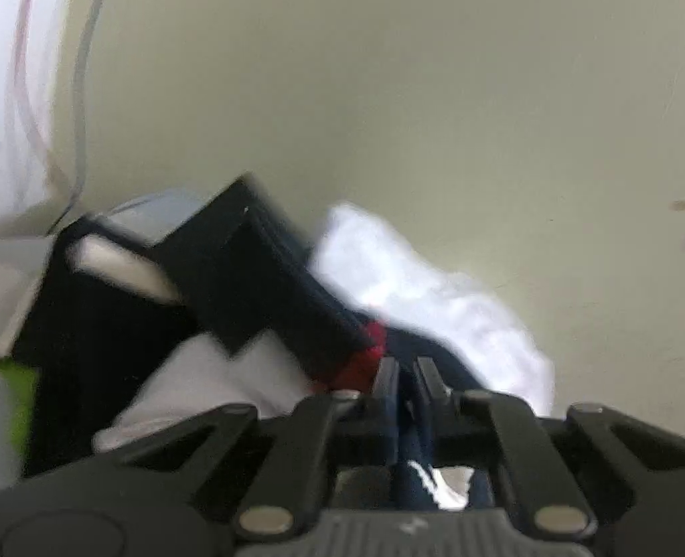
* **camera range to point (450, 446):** 9.2 cm
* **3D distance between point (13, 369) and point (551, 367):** 39.9 cm
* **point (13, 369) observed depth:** 22.4 cm
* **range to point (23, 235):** 49.9 cm
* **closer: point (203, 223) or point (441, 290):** point (203, 223)
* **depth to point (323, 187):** 39.1 cm
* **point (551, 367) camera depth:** 40.5 cm
